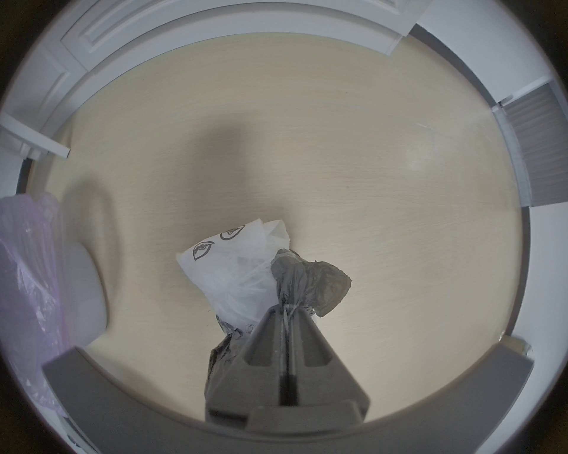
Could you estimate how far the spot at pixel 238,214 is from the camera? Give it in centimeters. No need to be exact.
Approximately 17 cm.
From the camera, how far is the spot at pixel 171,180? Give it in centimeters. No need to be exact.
The camera is 17 cm from the spot at pixel 171,180.
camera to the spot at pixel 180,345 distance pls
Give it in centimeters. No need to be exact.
It's roughly 15 cm from the lens.
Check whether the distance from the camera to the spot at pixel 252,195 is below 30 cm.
yes
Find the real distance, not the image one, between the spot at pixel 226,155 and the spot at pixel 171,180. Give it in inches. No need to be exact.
It's about 3 in.
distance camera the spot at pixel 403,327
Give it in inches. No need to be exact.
About 7 in from the camera.
